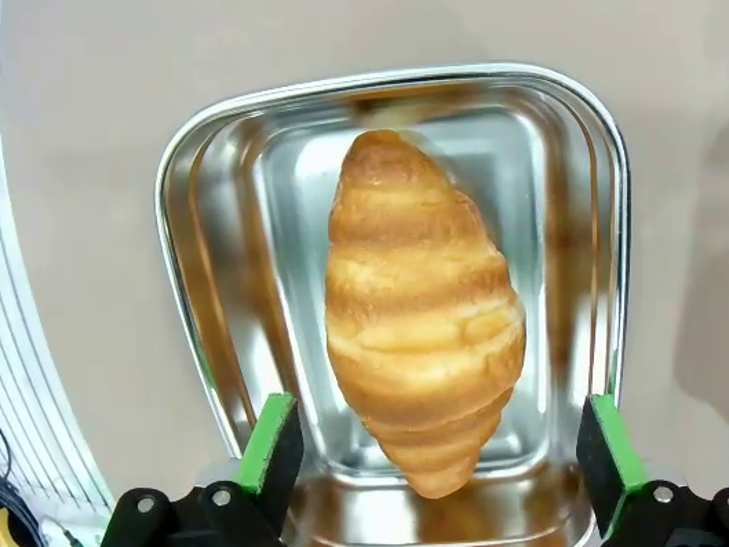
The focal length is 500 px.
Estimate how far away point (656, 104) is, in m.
0.166
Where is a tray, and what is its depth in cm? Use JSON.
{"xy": [518, 132], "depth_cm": 16.5}
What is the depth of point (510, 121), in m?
0.164
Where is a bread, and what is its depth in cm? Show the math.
Position in the image: (425, 312)
Opposite edges: (327, 314), (522, 314)
Span in pixels = 522 − 327 = 195 px
Physical span ≈ 6.2 cm
Depth = focal length × physical span / span in pixels = 500 × 6.2 / 195 = 15.9 cm
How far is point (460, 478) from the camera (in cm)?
18.3
